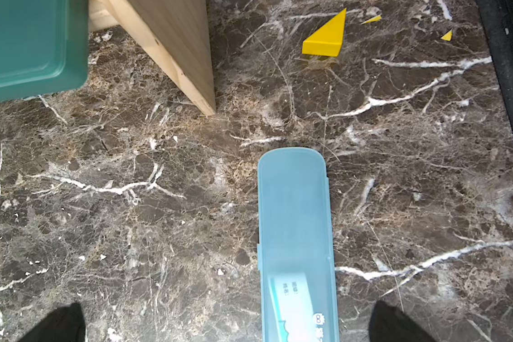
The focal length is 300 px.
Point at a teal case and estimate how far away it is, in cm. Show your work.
Position in the image: (294, 251)
Edge pixels: (258, 268), (333, 263)
Size in the image = √((333 - 258)² + (268 - 263)²) = 75 px
True size ≈ 7.6 cm
Depth = focal length × true size / size in the image = 300 × 7.6 / 75 = 30.4 cm
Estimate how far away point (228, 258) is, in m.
0.346
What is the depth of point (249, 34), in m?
0.387
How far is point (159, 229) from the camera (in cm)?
36.8
